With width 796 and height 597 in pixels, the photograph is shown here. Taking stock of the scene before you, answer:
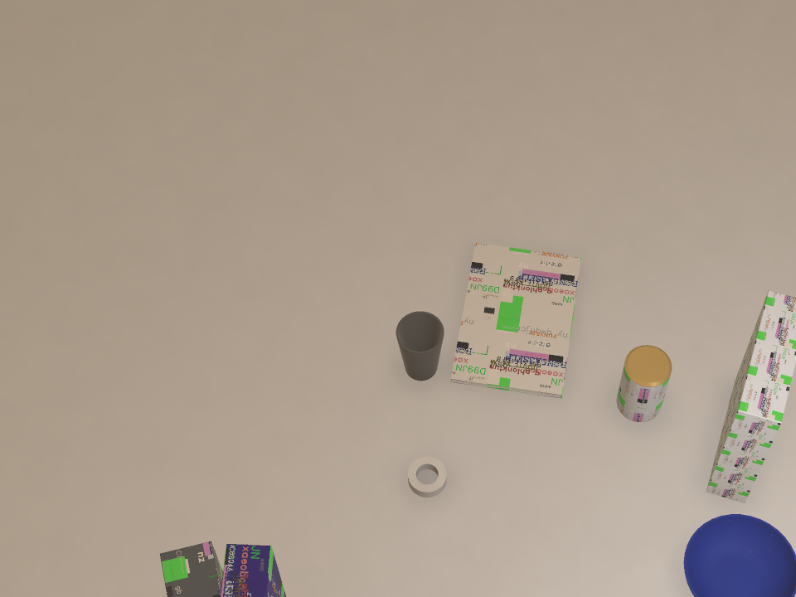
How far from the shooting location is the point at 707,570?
199.9cm

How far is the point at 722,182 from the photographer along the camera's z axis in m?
2.331

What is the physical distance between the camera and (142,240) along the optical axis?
2309 mm

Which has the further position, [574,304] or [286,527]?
[574,304]

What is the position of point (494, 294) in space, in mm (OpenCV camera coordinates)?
(148, -6, 2226)

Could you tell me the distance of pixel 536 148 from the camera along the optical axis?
93.57 inches

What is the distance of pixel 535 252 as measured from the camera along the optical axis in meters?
2.262

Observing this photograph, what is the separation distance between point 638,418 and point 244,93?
87.3cm

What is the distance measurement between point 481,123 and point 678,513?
738 millimetres

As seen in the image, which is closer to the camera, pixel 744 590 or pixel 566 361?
pixel 744 590

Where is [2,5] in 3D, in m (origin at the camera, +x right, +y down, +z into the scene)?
(-0.699, -0.518, 2.569)

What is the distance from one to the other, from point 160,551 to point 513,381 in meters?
0.567

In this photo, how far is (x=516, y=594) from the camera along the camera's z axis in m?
1.996

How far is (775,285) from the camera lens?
223.1 centimetres

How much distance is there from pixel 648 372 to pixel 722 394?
17.7cm

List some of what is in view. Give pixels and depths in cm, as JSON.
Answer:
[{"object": "book", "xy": [516, 320], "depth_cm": 220.2}, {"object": "cup", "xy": [420, 338], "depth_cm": 215.6}]

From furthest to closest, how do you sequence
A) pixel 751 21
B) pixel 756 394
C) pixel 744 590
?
pixel 751 21
pixel 744 590
pixel 756 394

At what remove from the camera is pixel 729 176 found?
233.7 cm
